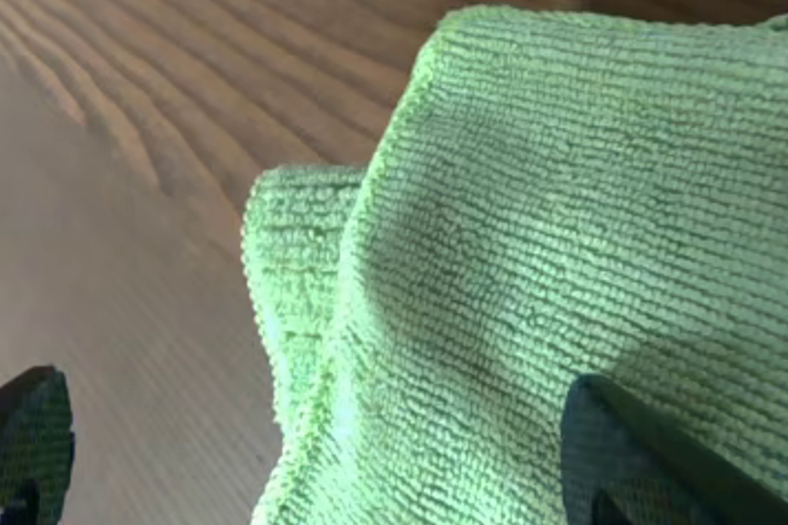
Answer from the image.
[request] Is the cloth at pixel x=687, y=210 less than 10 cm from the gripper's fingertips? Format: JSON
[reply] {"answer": true}
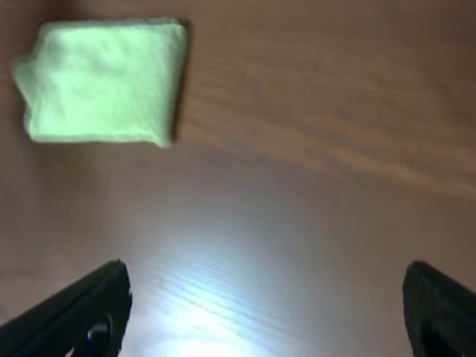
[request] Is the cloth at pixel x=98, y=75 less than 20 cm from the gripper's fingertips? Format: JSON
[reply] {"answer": false}
